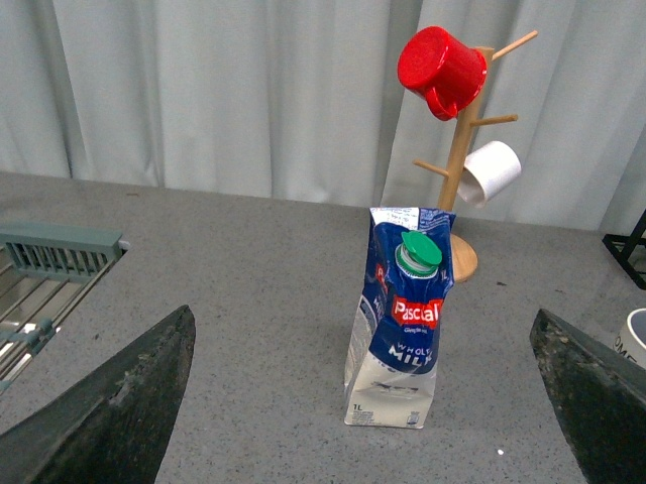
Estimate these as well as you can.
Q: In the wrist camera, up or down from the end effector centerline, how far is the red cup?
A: 2.0 centimeters up
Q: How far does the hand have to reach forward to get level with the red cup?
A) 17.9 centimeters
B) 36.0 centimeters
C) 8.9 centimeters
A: B) 36.0 centimeters
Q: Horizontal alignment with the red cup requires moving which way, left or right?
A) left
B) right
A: B) right
